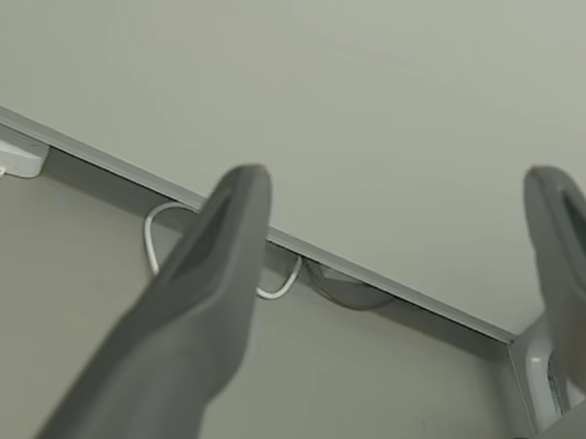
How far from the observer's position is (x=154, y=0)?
0.689 metres

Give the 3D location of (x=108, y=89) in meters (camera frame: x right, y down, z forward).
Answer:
(-0.190, -0.139, 0.757)

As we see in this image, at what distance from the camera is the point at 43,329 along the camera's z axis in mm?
721

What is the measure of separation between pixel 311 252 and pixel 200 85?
259 mm

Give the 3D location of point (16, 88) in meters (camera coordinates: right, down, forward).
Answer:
(-0.285, -0.140, 0.768)

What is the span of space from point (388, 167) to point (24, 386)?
415 mm

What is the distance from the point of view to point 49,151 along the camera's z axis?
88.9cm

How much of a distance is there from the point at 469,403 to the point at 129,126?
0.562 meters

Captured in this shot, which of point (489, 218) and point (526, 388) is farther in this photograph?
point (526, 388)

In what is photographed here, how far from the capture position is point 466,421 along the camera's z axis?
902mm

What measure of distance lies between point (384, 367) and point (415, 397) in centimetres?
5.4

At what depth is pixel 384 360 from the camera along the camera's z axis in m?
0.909

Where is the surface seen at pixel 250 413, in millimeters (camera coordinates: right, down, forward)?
(-39, 201, 765)

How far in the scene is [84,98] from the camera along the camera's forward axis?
0.767 meters

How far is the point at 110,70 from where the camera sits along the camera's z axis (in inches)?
29.27

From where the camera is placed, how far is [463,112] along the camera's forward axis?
732 millimetres

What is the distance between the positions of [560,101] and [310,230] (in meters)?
0.338

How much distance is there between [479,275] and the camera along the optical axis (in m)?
0.883

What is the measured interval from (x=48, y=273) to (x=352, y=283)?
38.6 centimetres
